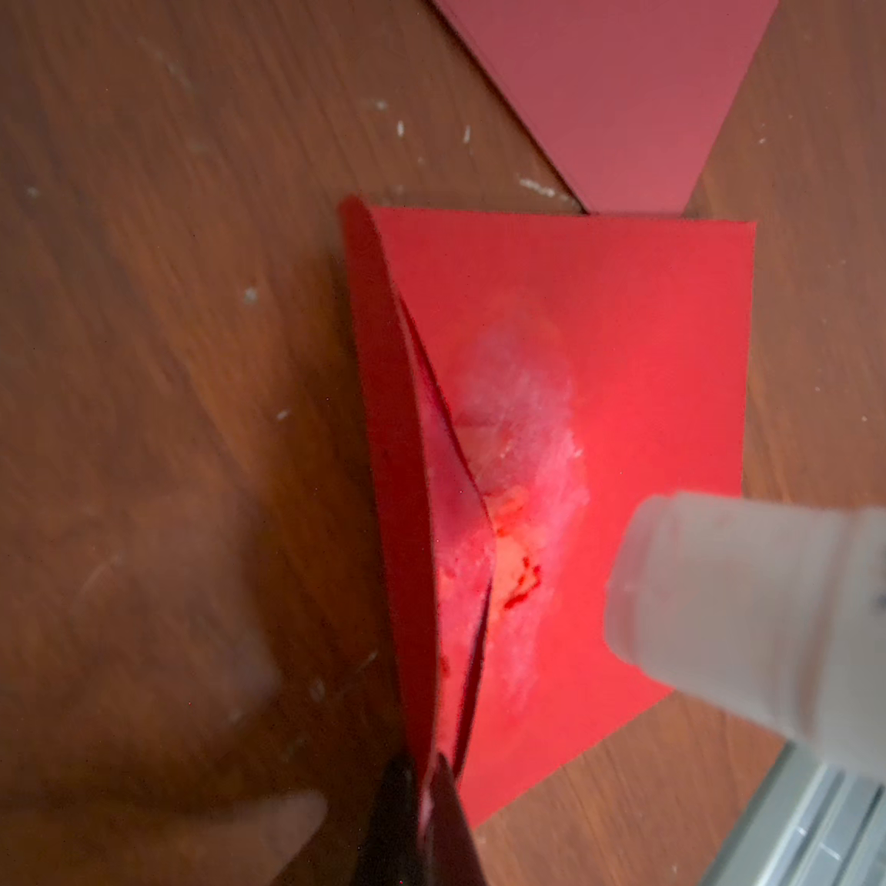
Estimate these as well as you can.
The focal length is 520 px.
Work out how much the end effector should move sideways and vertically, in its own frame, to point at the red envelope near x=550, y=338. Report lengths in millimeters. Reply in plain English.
The alignment correction needed for the red envelope near x=550, y=338 in the tool frame is 26 mm right and 63 mm up.
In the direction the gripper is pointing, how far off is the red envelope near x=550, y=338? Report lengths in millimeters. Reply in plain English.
40 mm forward.
